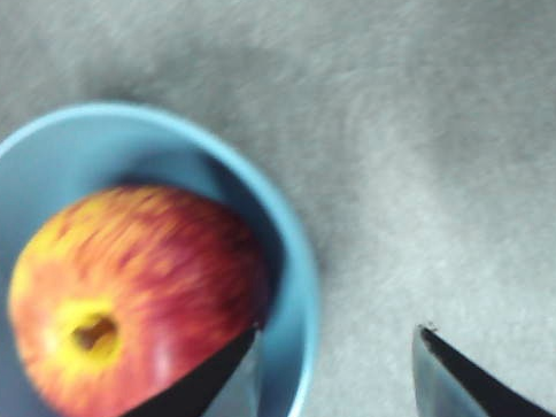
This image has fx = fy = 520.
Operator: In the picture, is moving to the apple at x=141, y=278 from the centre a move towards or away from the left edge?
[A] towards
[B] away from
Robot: [A] towards
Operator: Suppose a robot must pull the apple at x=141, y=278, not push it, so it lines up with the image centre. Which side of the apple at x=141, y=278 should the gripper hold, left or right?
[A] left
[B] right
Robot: [B] right
